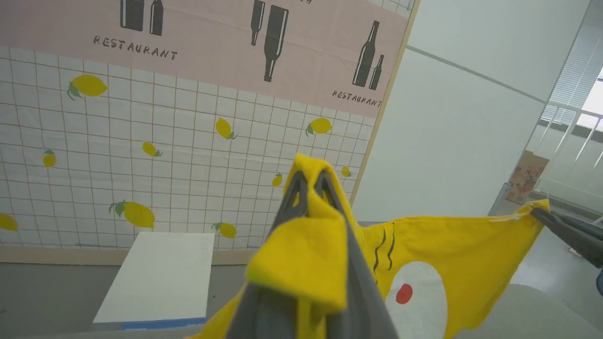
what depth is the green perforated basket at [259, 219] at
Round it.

no green perforated basket in view

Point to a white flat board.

[160, 278]

